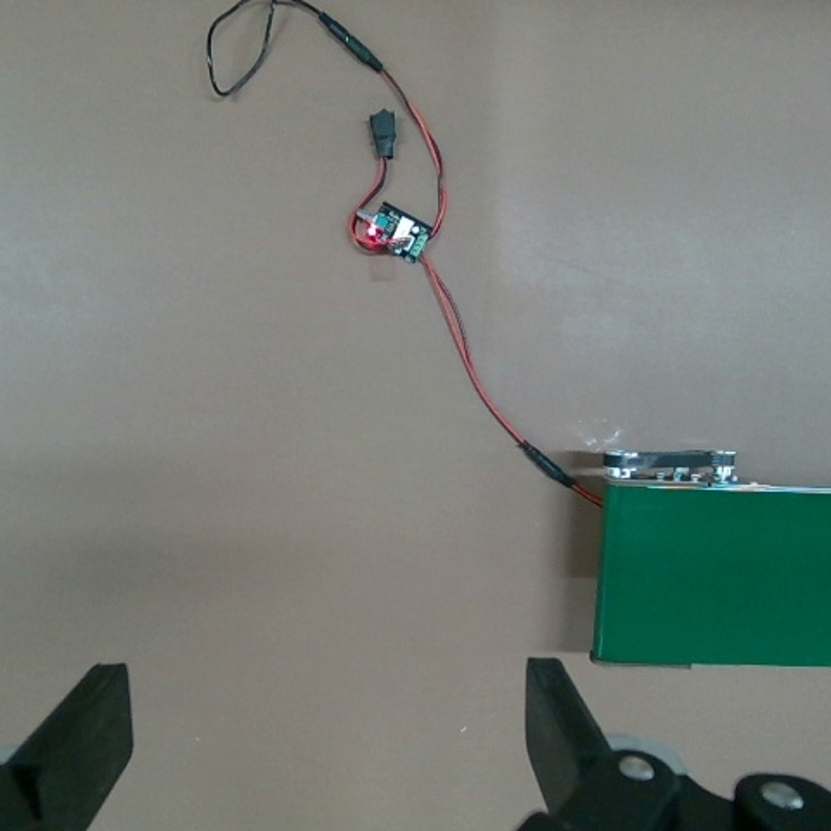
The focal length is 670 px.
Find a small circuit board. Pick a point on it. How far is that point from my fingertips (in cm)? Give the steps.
Where the fingertips would meet: at (332, 676), depth ~ 16.4 cm
Small circuit board: at (405, 234), depth ~ 57.7 cm
Ahead = object depth - fingertip depth = 57.7 - 16.4 = 41.3 cm
Right of the fingertips ~ 3.8 cm
Down from the fingertips ~ -22.4 cm
Total distance = sqrt(ahead**2 + right**2 + down**2) = sqrt(41.3**2 + 3.8**2 + (-22.4)**2) = 47.1 cm
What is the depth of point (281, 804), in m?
0.635
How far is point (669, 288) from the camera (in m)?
0.593
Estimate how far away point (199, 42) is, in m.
0.565
